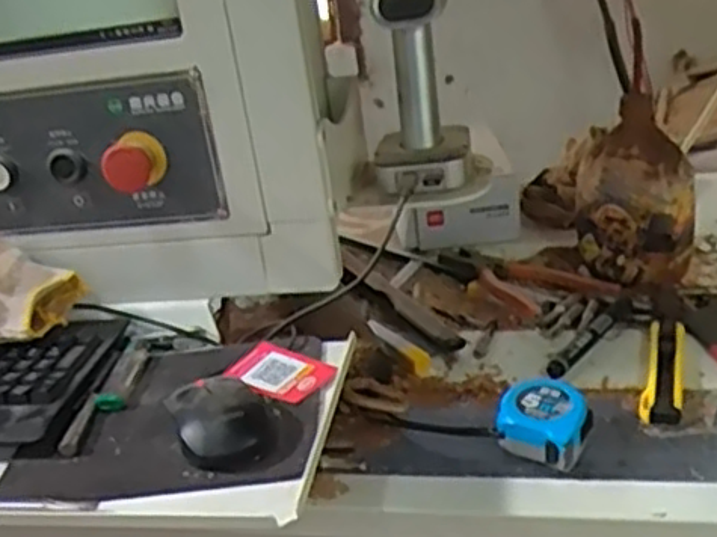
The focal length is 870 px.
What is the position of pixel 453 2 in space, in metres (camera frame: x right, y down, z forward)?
(0.258, -0.725, 2.380)

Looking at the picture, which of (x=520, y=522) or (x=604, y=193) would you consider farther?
(x=604, y=193)

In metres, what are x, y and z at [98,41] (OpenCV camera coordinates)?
(-0.197, -0.173, 0.653)

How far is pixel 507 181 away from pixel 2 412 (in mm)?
605

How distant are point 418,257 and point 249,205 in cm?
34.5

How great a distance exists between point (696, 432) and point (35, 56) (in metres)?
0.62

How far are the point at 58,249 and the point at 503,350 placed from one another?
423 mm

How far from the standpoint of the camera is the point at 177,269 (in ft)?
2.48

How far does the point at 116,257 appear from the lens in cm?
76.6

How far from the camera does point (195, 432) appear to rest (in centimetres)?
57.8

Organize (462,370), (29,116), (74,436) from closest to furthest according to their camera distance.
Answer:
(74,436) < (29,116) < (462,370)

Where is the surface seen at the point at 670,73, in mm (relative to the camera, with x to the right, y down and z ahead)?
(833, -522, 2362)

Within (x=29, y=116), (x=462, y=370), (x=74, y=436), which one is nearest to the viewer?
(x=74, y=436)

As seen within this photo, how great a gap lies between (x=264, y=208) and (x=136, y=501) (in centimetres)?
25.4

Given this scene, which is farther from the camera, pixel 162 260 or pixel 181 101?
pixel 162 260

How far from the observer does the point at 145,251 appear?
2.459 ft

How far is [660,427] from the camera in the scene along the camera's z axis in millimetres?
709

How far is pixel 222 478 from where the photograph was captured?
1.845 feet

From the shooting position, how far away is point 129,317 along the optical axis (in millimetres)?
765

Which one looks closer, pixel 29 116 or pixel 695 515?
pixel 695 515

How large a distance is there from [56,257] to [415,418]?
34.9 centimetres

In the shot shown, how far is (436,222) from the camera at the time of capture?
101.1 centimetres

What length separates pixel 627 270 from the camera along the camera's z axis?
2.987 feet
